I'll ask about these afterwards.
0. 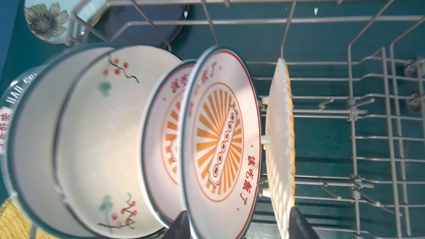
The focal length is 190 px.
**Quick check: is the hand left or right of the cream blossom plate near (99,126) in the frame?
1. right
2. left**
1.

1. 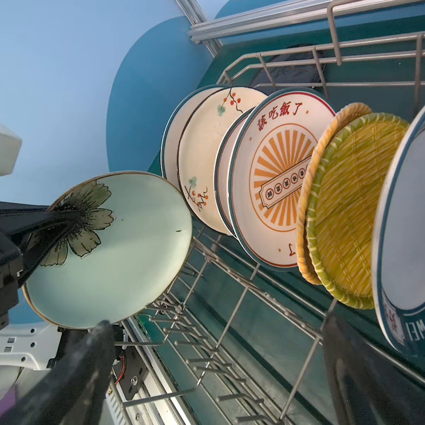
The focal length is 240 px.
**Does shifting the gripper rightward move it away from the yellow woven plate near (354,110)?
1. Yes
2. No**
2.

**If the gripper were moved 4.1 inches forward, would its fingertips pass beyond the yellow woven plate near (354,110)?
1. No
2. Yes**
1.

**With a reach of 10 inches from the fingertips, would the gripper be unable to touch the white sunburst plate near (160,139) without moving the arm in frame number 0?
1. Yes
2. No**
2.

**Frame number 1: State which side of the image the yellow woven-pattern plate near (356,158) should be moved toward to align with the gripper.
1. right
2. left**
2.

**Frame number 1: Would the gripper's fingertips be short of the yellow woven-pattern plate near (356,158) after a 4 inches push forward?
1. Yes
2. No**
1.

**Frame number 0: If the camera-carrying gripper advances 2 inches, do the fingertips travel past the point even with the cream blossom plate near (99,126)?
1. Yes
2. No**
2.

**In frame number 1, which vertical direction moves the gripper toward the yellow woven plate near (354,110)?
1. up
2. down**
1.

